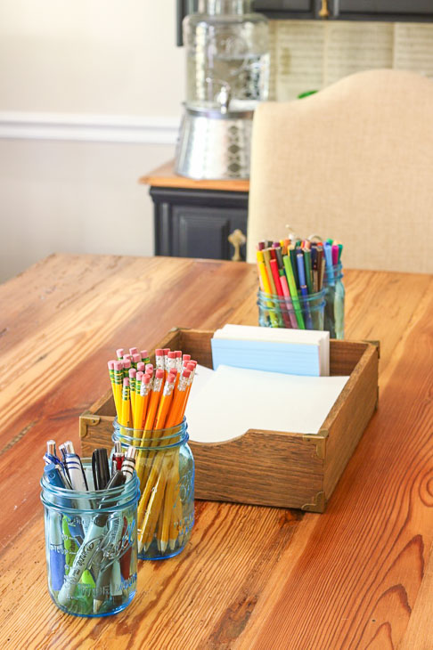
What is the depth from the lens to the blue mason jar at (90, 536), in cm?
163.3
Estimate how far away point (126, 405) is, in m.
1.723
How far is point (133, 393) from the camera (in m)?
1.723
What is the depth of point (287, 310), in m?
2.178
